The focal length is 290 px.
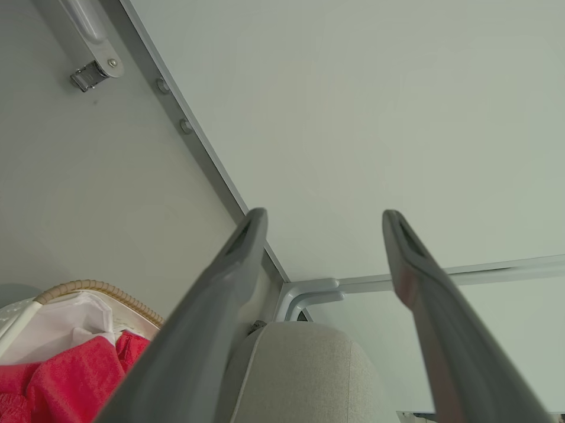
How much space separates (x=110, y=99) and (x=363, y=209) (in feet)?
1.900

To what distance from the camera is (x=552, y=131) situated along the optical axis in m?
0.466

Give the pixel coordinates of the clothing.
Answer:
(55, 376)

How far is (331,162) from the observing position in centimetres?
64.0

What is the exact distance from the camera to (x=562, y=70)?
15.94 inches

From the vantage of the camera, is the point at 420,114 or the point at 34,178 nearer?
the point at 34,178

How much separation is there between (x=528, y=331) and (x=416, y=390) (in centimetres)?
60.4

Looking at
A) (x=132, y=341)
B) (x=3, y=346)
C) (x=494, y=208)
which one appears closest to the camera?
(x=3, y=346)

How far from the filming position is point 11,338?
0.866ft

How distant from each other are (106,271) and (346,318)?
0.758 metres

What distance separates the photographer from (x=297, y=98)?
568 millimetres

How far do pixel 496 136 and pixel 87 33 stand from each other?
2.394 ft

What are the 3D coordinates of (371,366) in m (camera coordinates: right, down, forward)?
(0.207, 0.362, 0.658)

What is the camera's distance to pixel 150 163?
631mm

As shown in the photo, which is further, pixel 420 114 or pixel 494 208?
pixel 494 208

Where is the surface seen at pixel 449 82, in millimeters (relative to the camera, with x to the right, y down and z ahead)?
(297, -231, 472)

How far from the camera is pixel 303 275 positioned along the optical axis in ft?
2.974

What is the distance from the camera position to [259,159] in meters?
0.682
